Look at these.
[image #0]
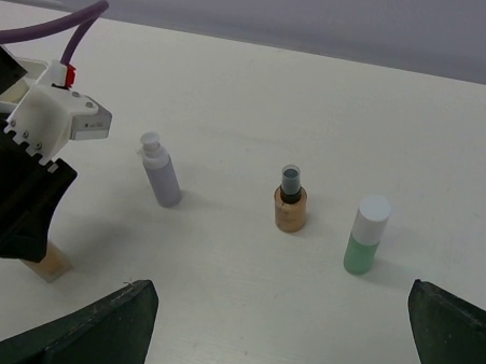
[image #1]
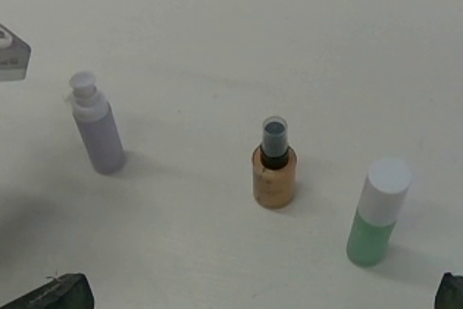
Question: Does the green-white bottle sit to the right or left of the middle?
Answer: Right

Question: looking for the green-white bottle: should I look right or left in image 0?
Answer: Right

